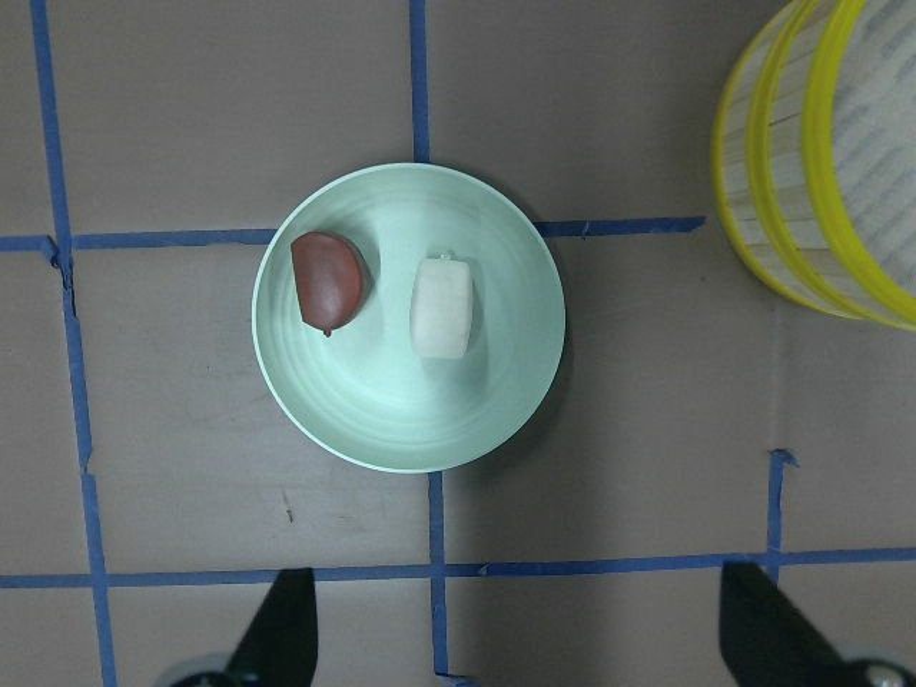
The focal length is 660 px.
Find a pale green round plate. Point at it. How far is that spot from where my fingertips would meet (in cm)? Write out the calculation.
Where the fingertips would meet: at (513, 584), depth ≈ 16.0 cm
Pale green round plate: at (395, 411), depth ≈ 45.4 cm
Forward = object depth - fingertip depth = 45.4 - 16.0 = 29.4 cm
Right of the fingertips ≈ -5.8 cm
Down from the fingertips ≈ -1.3 cm
Straight-line distance = √(forward² + right² + down²) = √(29.4² + (-5.8)² + (-1.3)²) = 30.0 cm
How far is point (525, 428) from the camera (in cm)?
46.3
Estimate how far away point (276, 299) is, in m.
0.430
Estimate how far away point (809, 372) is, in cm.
46.0
